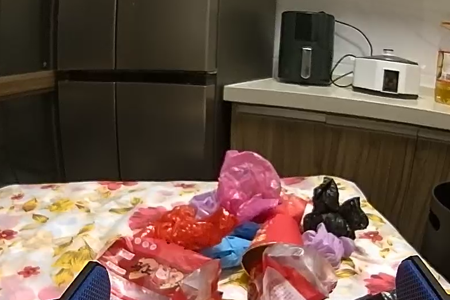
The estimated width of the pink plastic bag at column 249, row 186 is 8.6 centimetres.
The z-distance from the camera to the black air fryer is 128.8 centimetres.
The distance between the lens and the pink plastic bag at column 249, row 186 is 48.2 centimetres.
